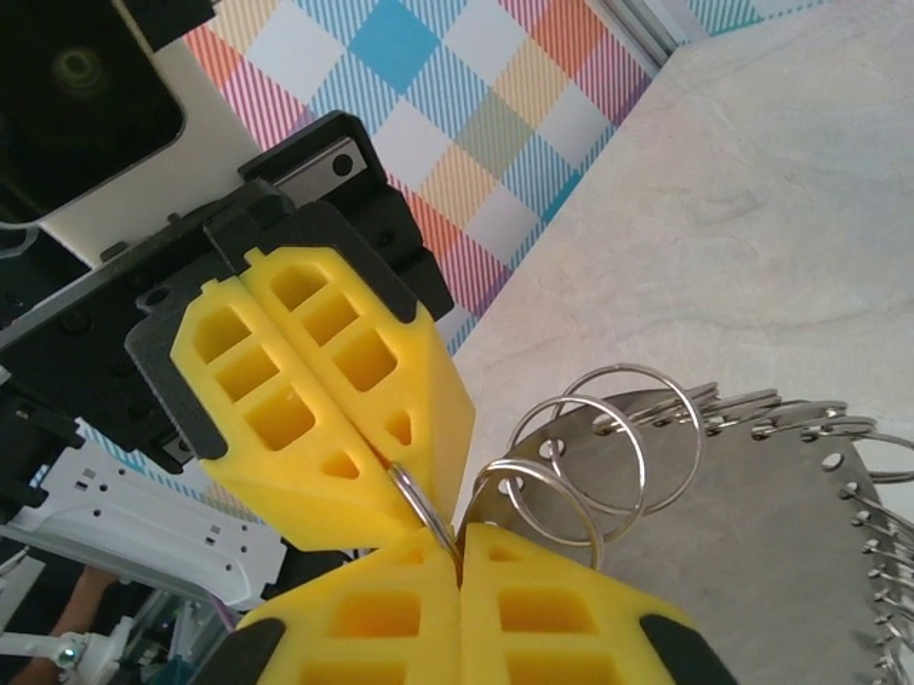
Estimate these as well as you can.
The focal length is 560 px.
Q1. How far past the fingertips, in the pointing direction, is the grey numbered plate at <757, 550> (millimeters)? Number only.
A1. 42

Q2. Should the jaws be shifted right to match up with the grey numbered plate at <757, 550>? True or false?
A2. true

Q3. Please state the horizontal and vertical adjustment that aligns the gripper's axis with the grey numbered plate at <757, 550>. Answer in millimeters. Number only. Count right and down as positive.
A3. 81, 43

